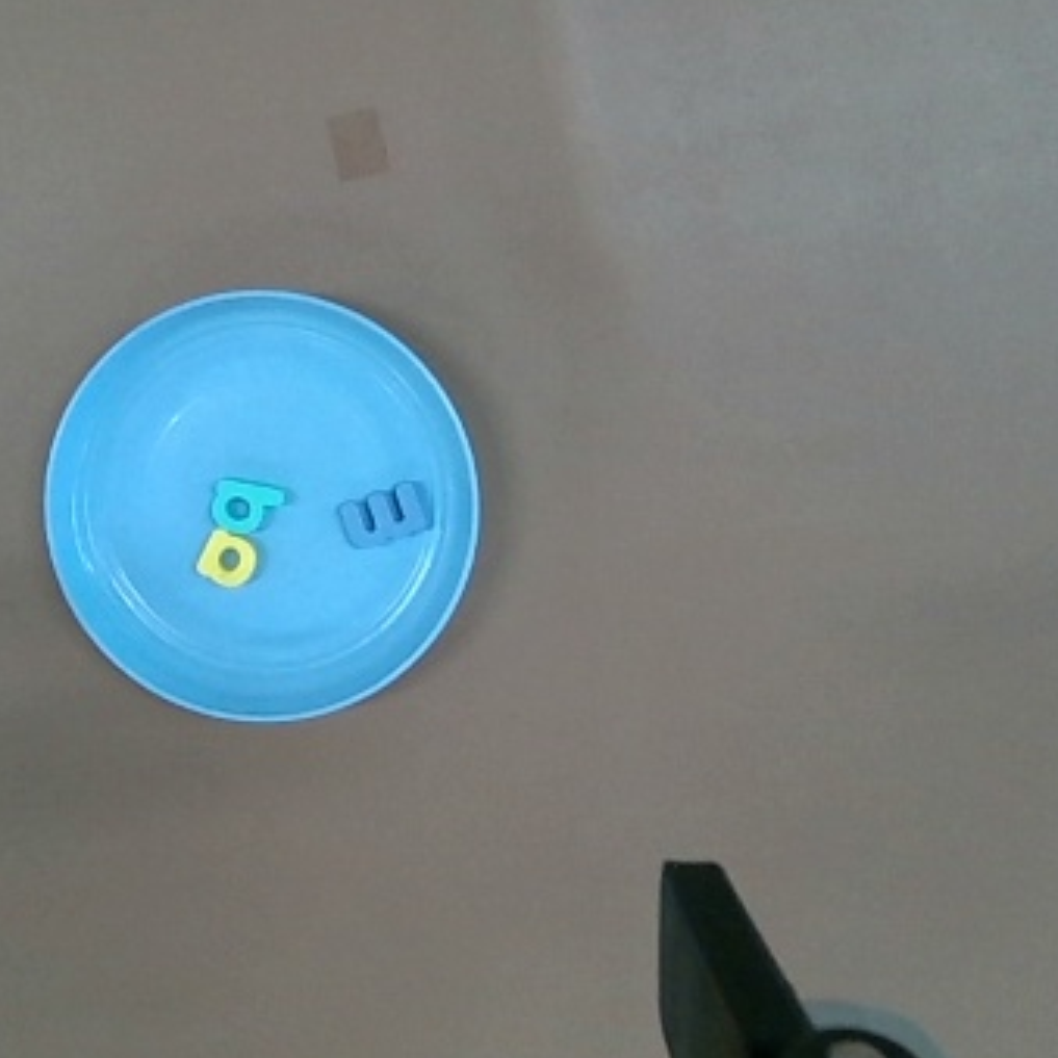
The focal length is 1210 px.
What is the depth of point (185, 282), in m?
0.564
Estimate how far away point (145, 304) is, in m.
0.565
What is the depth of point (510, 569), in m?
0.571
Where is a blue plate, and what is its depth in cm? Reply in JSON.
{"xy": [244, 603], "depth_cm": 57.1}
